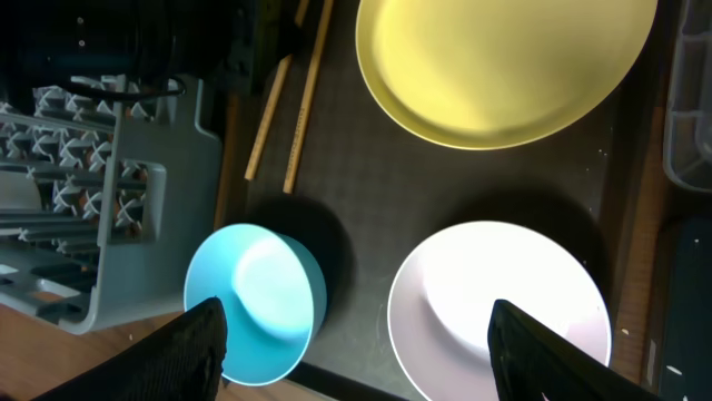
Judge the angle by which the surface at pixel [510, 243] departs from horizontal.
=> approx. 59°
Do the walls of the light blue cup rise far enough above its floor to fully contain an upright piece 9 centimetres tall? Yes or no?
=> no
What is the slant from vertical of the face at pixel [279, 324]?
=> approx. 90°
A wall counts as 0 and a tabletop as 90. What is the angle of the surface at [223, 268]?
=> approx. 17°
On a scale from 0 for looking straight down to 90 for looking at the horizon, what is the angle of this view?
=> approx. 21°
